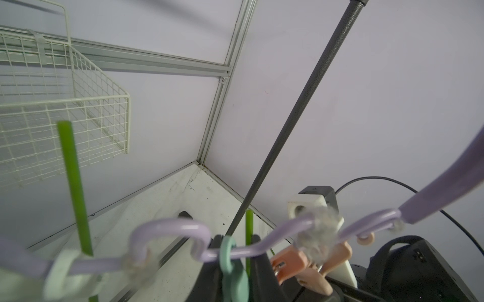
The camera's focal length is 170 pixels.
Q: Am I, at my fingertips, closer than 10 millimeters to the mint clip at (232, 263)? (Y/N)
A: N
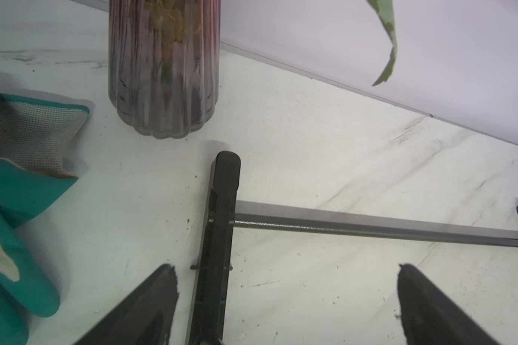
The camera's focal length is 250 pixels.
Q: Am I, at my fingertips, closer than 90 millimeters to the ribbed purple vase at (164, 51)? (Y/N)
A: N
